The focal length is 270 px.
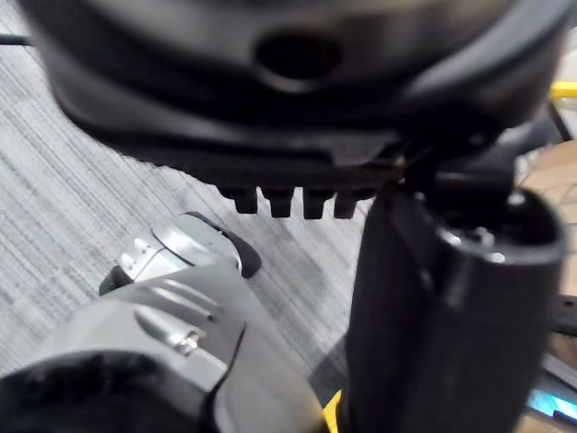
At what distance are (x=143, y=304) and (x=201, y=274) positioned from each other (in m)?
0.04

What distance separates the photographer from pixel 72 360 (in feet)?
0.15

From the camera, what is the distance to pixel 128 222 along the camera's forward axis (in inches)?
23.21

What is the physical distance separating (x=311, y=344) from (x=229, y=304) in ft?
2.37

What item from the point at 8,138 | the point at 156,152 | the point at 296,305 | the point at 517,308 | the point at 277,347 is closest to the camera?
the point at 517,308

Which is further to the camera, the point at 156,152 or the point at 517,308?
the point at 156,152

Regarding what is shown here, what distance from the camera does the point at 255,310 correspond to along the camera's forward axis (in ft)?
0.35

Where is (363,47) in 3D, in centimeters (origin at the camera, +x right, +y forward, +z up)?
(1.1, 4.3, 2.5)

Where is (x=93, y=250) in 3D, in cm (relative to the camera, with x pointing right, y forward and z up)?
(-39.2, 57.0, -6.9)

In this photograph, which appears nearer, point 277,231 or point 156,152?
point 156,152

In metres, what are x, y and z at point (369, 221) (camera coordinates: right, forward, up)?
(0.019, 0.065, -0.001)

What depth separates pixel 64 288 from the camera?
0.56 meters

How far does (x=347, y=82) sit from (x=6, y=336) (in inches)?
30.28

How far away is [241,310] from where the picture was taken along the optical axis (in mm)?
94

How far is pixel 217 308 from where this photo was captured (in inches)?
3.27

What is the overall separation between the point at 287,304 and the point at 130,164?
0.48 m

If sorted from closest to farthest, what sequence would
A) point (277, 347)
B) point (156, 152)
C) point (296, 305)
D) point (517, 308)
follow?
point (517, 308), point (156, 152), point (277, 347), point (296, 305)

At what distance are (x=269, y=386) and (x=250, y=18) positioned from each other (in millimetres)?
80

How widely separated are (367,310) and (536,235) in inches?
1.33

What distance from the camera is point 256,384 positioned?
68mm

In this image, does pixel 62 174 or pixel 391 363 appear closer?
pixel 391 363

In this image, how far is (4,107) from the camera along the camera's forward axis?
52.4 centimetres

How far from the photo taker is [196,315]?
0.07 metres
